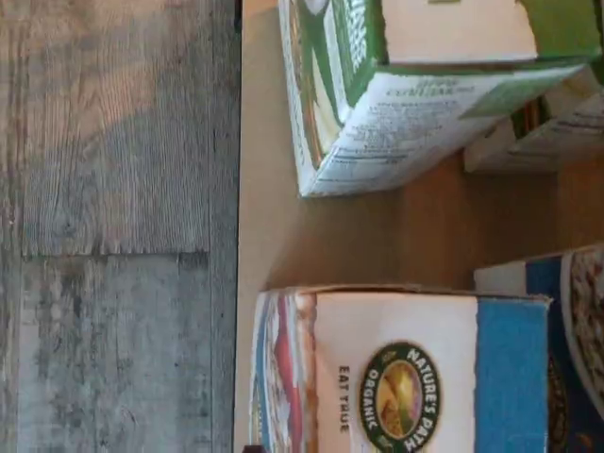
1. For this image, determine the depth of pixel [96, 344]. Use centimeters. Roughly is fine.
40
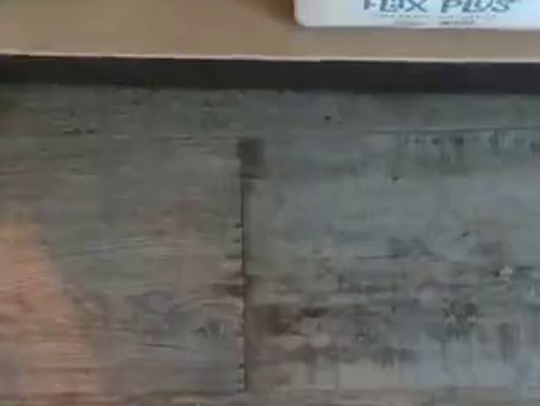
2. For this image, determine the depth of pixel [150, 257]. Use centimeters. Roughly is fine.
57
